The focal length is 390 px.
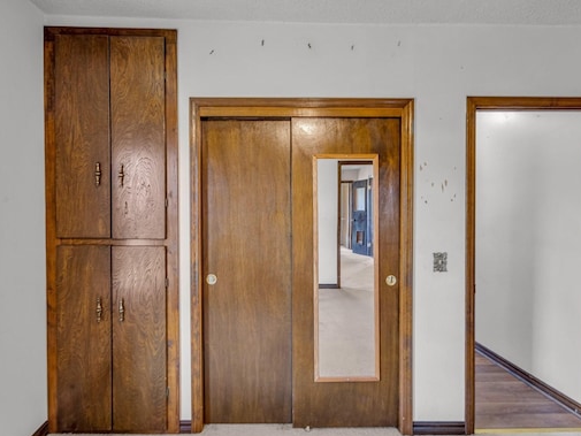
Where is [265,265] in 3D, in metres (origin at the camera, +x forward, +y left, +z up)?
(2.52, 0.16, -0.30)

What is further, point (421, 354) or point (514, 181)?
point (514, 181)

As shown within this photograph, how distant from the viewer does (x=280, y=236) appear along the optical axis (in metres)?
2.52

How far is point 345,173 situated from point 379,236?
0.45 metres

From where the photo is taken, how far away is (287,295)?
2.51 metres

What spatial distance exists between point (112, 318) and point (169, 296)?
37 cm

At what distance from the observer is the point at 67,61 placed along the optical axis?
240cm

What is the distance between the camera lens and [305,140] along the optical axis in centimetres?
248

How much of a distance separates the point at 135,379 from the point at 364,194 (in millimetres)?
1804

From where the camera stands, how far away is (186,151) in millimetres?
2414

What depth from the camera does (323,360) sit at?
2.48m

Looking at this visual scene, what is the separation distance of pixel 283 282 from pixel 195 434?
41.6 inches

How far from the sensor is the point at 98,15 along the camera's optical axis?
7.80ft

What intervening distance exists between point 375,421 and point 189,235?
1650 mm

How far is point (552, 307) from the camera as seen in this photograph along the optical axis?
287cm

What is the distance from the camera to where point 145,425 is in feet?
7.85

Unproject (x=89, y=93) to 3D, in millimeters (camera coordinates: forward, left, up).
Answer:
(2395, 1194, 736)

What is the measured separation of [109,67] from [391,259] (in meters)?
2.06

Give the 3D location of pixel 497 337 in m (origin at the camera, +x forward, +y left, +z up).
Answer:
(3.53, -1.89, -1.10)

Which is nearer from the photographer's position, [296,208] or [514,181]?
[296,208]
